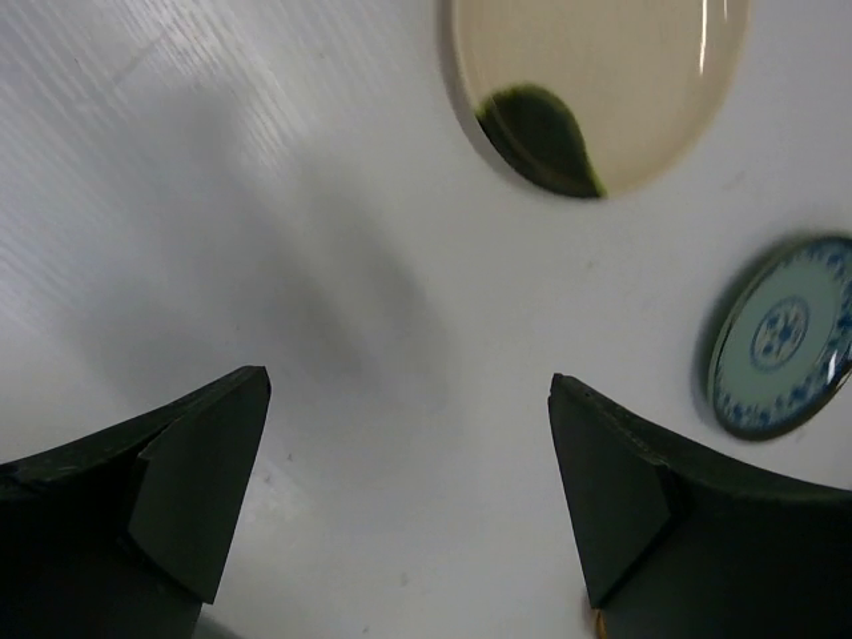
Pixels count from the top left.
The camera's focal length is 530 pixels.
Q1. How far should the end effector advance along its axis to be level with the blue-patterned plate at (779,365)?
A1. approximately 130 millimeters

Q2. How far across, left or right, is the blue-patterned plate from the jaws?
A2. 254 millimeters right

